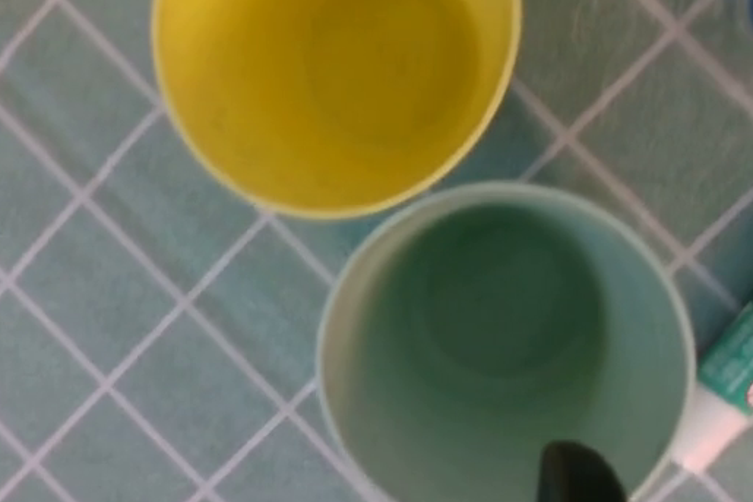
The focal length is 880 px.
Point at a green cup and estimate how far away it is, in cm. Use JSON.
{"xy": [505, 321], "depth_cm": 26.9}
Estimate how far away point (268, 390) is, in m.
0.29
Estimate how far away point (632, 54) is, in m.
0.26
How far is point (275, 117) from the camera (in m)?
0.24
